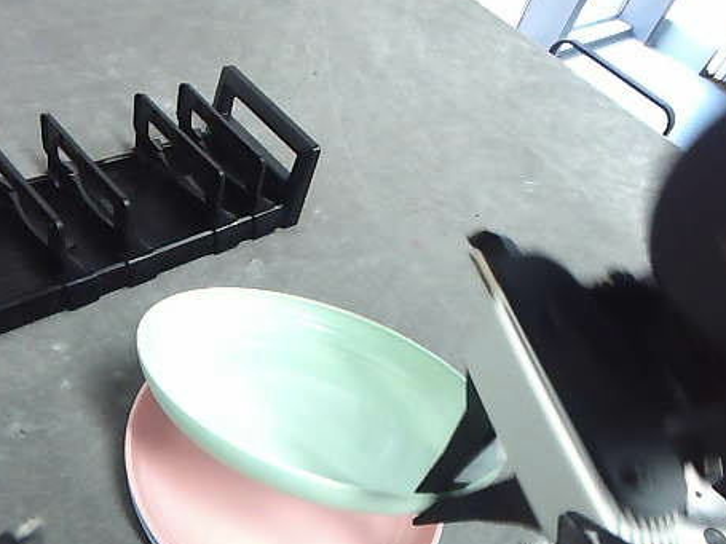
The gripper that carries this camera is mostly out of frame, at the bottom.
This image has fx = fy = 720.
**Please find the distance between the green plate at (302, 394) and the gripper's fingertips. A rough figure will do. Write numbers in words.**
twenty-nine centimetres

